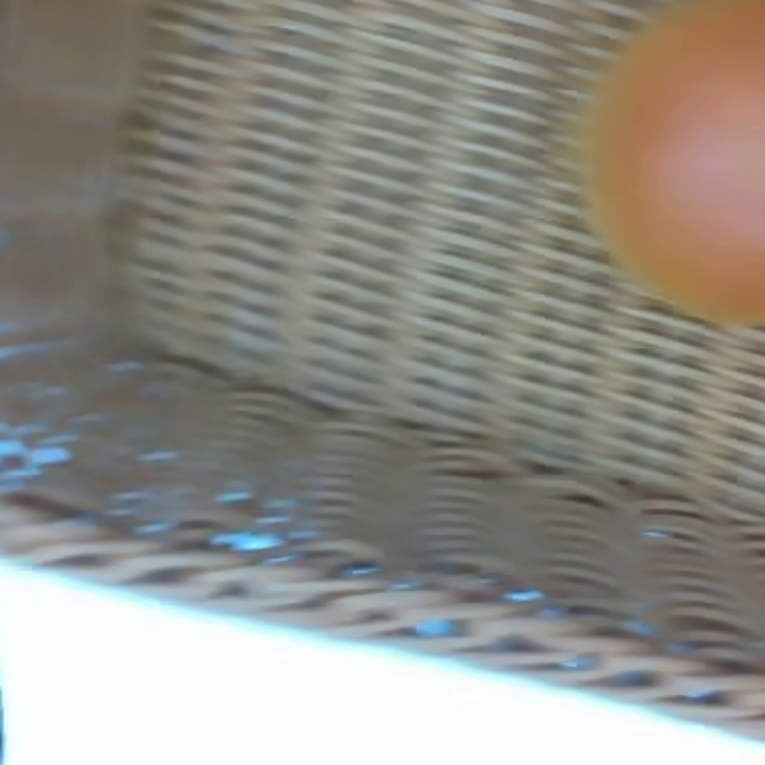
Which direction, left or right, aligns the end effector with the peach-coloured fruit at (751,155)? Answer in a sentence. Relative to the gripper, the peach-coloured fruit at (751,155) is on the right.
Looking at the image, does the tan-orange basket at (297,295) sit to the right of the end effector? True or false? False
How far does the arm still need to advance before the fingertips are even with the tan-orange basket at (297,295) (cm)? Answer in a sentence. The forward offset of the tan-orange basket at (297,295) from the gripper's fingertips along the approach axis is 15.4 cm.
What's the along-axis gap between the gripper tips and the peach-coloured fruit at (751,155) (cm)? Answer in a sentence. The approach-axis offset between the TCP and the peach-coloured fruit at (751,155) is 12.7 cm.
